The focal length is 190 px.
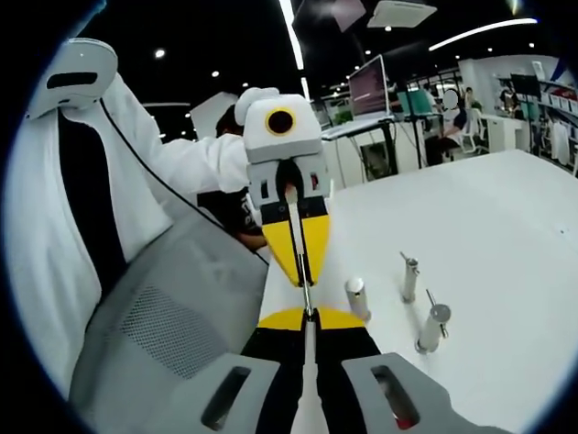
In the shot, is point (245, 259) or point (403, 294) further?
point (245, 259)

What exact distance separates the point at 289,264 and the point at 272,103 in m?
0.136

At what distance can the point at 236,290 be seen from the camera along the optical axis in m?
0.285

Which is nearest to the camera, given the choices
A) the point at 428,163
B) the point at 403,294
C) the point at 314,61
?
the point at 403,294

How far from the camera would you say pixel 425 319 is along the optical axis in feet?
0.502

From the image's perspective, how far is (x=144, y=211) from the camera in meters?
0.228

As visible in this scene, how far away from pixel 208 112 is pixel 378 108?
15.662 feet

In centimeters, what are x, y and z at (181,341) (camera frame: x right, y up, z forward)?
(-13.6, -15.2, 17.6)

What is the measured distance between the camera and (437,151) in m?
1.708

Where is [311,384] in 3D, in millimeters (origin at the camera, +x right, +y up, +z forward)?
(20, -170, 141)

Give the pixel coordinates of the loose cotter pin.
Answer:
(306, 298)

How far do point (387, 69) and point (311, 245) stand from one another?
7.003ft

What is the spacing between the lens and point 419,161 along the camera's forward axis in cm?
165.8

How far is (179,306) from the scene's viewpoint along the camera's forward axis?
20.6 centimetres

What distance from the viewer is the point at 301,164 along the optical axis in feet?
0.608

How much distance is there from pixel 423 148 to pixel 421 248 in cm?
215.9

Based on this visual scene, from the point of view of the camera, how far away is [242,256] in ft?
1.093

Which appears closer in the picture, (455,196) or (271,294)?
(271,294)
